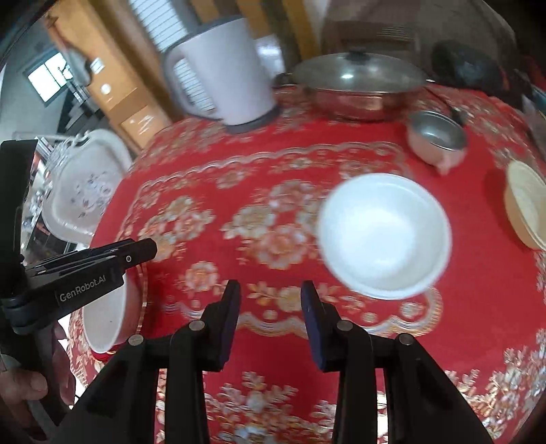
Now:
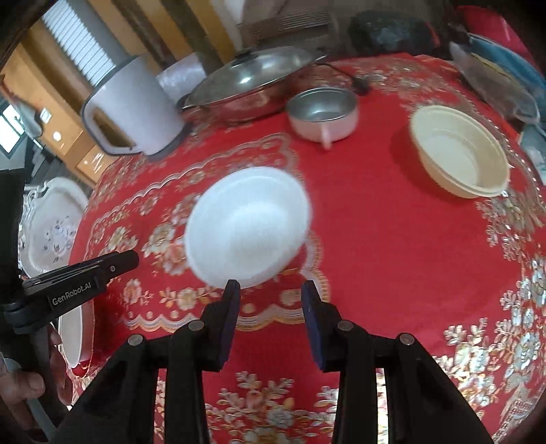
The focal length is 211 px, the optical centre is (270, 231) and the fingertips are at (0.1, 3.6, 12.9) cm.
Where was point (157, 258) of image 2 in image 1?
[246, 243]
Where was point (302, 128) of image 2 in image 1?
[418, 146]
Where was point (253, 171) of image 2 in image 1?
[391, 178]
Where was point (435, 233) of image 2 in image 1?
[510, 272]
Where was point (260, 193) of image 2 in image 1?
[396, 203]
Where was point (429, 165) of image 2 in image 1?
[516, 214]
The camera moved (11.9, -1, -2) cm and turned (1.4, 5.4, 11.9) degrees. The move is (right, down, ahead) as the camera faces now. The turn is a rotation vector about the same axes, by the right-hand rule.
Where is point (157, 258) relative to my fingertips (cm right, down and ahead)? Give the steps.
Same point in image 1: (246, 243)
Lens distortion: too large to triangulate
Estimated depth ~ 28.1 cm
Right of the camera ~ -16.9 cm
Down from the camera ~ 4.0 cm
From the fingertips = (right, down, depth) - fingertips = (-16.9, 4.0, 28.1) - (0.1, 3.6, 12.9) = (-17.0, 0.4, 15.2) cm
Would closing now pinch that exact spot? no
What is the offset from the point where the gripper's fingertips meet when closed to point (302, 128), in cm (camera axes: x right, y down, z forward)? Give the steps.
Same point in image 1: (418, 146)
Lens distortion: too large to triangulate
Estimated depth ~ 25.5 cm
Right of the camera ~ 4.2 cm
Down from the camera ~ -13.7 cm
From the fingertips = (right, down, depth) - fingertips = (4.2, -13.7, 25.5) - (0.1, 3.6, 12.9) = (4.1, -17.3, 12.6) cm
Would closing now pinch that exact spot? no
